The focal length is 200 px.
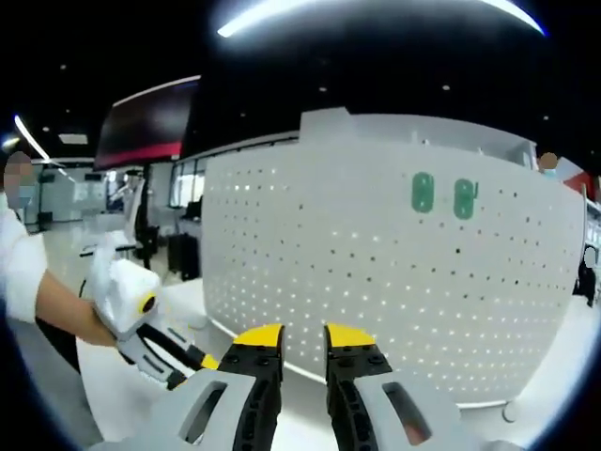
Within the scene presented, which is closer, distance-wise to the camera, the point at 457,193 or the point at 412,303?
the point at 457,193

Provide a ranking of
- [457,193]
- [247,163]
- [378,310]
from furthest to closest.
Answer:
[247,163] → [378,310] → [457,193]

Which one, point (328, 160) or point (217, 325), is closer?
point (328, 160)

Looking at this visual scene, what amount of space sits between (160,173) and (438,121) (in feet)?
20.47

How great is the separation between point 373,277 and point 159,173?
233.22 inches

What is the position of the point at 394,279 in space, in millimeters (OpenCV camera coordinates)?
(106, 55, 211)

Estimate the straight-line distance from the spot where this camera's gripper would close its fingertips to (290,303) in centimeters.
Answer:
16.9

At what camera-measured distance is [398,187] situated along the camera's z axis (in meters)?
0.20

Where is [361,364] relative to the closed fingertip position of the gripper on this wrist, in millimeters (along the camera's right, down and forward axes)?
(11, -3, -64)

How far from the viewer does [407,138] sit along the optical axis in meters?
2.27

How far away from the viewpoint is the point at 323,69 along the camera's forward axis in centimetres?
189.0

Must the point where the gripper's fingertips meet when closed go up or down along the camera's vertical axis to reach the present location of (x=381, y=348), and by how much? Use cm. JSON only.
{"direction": "down", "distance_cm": 10.0}

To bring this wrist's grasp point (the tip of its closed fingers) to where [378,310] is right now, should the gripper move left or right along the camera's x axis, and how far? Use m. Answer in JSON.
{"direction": "right", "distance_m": 0.082}

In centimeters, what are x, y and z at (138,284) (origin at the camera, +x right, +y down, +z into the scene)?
(-14.8, 4.7, 12.8)

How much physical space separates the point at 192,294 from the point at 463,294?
63.6cm

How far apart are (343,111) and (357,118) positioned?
25.2 centimetres

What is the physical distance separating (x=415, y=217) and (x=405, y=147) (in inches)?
3.20

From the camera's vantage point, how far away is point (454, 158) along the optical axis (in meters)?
0.17

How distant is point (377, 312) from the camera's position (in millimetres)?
223

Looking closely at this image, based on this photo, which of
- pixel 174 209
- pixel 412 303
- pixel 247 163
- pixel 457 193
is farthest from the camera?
pixel 174 209

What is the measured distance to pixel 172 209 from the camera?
4.22 meters

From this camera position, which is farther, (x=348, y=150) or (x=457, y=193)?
(x=348, y=150)

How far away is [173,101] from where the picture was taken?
499 millimetres

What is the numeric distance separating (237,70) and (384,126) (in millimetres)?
2240

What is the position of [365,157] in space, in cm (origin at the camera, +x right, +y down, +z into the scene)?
(7.4, -8.9, 21.8)

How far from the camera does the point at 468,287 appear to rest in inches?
6.53

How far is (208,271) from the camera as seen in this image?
0.39m
